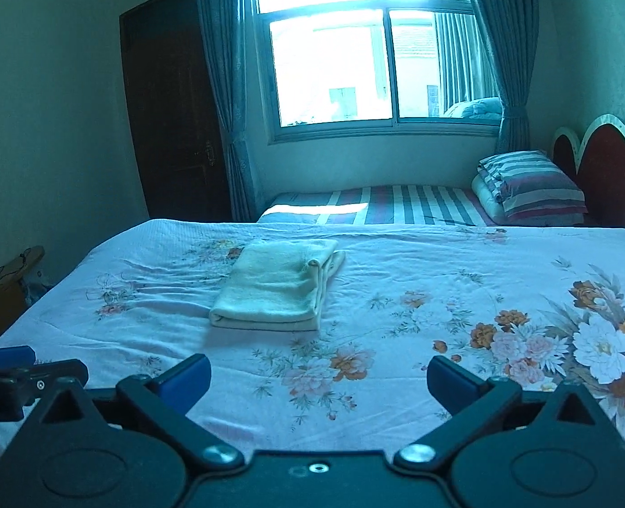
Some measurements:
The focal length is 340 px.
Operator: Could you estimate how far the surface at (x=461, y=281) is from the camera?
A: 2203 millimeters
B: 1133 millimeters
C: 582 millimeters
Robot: C
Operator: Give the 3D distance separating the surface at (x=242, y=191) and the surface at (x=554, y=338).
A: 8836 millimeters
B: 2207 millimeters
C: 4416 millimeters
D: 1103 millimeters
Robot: B
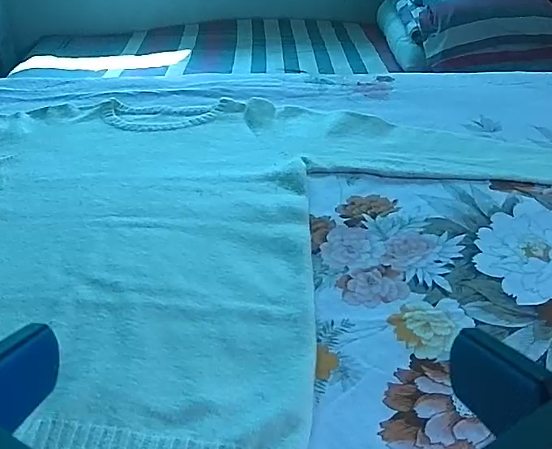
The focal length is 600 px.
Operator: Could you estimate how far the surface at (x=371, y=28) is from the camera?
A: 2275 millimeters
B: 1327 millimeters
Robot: A
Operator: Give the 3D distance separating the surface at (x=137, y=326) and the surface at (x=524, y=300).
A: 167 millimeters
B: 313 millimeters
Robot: B
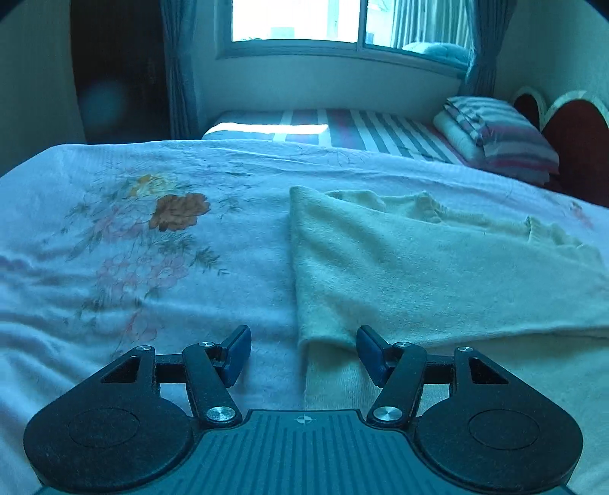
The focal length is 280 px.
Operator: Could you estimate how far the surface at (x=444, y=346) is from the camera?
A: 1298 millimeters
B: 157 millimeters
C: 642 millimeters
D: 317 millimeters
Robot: B
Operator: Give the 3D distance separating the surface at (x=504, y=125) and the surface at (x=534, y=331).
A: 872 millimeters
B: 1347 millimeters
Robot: B
